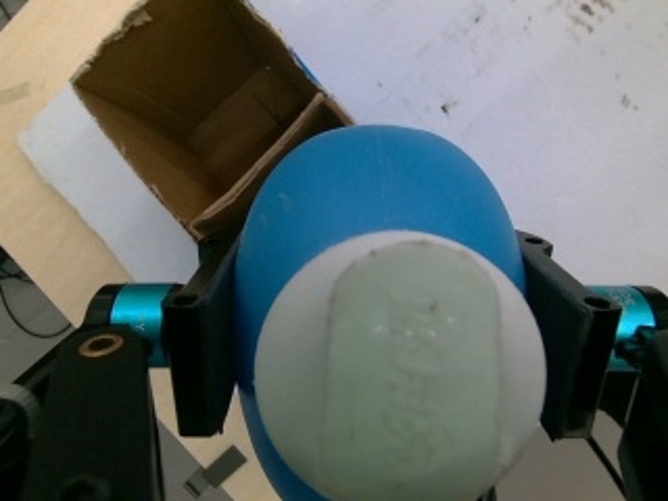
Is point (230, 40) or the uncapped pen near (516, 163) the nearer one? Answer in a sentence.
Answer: I'd need a view that shows the uncapped pen, and this one doesn't.
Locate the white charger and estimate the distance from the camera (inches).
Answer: I can't see the white charger here.
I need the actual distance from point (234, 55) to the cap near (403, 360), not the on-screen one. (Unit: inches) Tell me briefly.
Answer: Roughly 12.8 inches.
